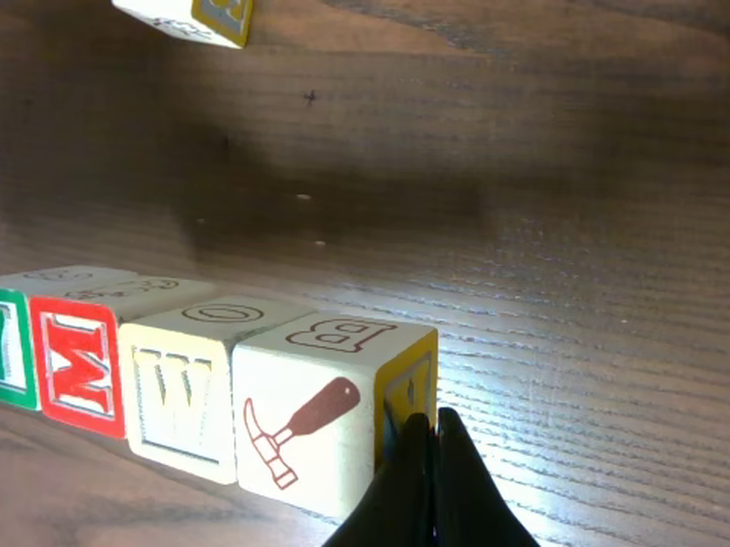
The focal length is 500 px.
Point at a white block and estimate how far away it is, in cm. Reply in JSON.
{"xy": [329, 369], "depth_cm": 8.5}
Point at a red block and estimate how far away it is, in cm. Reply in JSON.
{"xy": [73, 325], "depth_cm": 11.0}
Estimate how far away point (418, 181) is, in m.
0.168
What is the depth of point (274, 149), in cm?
17.9
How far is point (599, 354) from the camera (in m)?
0.159
